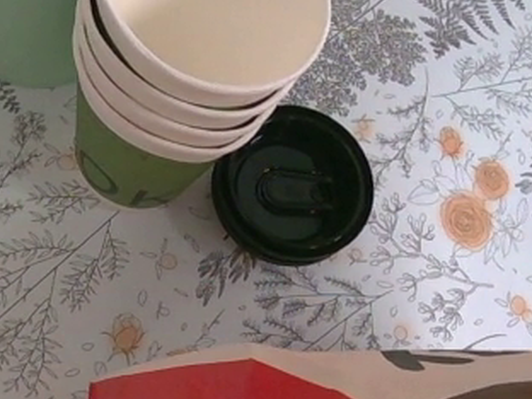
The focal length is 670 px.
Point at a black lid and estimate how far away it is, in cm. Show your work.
Pixel: (294, 190)
Opposite edges: (239, 243), (354, 138)
Apparent size = √((354 - 239)² + (243 - 138)²) = 156 px
Actual size ≈ 9.1 cm
Distance = focal length × actual size / apparent size = 670 × 9.1 / 156 = 39.1 cm
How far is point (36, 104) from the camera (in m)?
0.37
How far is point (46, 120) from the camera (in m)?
0.37
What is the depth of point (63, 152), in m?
0.37
